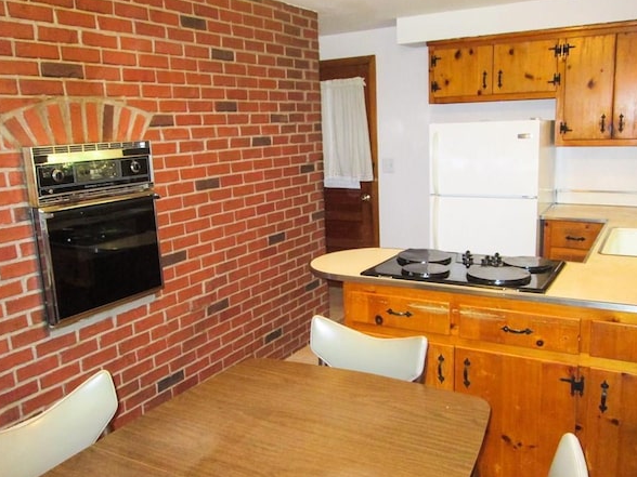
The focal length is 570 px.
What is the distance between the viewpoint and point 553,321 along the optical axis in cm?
204

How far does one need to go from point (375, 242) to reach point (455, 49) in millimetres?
1753

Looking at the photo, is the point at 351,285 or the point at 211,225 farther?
the point at 211,225

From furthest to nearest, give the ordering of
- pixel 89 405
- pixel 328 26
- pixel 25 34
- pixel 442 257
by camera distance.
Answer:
pixel 328 26 > pixel 442 257 > pixel 25 34 > pixel 89 405

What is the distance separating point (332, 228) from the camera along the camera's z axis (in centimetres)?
524

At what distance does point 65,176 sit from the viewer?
224cm

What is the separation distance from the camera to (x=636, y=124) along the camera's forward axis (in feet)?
12.0

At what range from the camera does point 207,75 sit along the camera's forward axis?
2.97 metres

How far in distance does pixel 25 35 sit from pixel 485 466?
242 centimetres

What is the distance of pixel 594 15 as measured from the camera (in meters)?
3.59

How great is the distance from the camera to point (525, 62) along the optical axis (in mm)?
3852

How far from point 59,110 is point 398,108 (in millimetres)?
3009

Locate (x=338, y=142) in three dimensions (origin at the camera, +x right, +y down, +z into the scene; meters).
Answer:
(0.18, -0.84, 5.01)

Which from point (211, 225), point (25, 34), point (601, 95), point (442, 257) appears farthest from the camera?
point (601, 95)

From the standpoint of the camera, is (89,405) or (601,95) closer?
(89,405)

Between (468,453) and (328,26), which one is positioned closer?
(468,453)

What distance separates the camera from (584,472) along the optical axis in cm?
112

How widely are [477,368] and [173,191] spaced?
1.61m

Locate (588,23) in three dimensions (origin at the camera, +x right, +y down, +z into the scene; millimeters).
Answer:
(1709, -1363, 3612)

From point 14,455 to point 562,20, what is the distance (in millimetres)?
3779

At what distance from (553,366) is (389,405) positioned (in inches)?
32.0

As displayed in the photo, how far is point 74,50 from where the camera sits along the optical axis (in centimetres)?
230

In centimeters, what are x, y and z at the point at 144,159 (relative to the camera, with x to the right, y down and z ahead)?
(-79, -36, 259)
